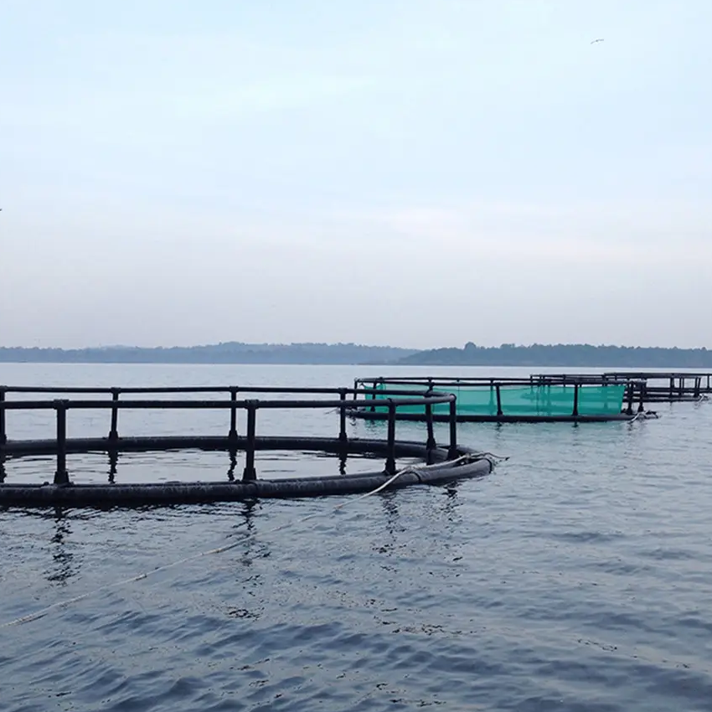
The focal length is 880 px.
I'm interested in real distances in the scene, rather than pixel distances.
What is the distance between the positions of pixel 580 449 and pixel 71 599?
699 inches

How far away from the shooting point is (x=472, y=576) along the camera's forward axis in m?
9.47

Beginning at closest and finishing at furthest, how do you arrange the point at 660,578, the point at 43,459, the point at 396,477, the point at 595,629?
1. the point at 595,629
2. the point at 660,578
3. the point at 396,477
4. the point at 43,459

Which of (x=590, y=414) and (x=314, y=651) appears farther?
(x=590, y=414)

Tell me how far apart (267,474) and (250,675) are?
1189cm

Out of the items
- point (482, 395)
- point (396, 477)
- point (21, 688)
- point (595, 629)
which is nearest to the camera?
point (21, 688)

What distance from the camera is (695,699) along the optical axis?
6332 millimetres

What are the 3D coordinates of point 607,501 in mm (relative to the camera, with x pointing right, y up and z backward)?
(4320, -2498, -15065)

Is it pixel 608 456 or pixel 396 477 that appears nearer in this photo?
pixel 396 477

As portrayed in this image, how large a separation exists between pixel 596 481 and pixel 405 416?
485cm

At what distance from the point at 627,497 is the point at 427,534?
5632mm

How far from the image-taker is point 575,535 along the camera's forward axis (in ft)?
38.9

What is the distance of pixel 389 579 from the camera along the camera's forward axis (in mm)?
9338

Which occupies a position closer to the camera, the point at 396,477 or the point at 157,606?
the point at 157,606

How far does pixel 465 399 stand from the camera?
109ft

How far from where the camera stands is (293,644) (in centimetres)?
729

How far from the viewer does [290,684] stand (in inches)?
254

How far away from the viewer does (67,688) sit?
20.7 feet

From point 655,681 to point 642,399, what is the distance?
34806 millimetres

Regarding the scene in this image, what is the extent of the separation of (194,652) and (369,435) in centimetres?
2281

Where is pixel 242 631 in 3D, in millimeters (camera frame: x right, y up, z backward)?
(-976, -2368, -7575)

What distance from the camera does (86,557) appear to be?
10.1 meters

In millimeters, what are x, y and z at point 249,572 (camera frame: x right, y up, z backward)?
(-1156, -2347, -9543)
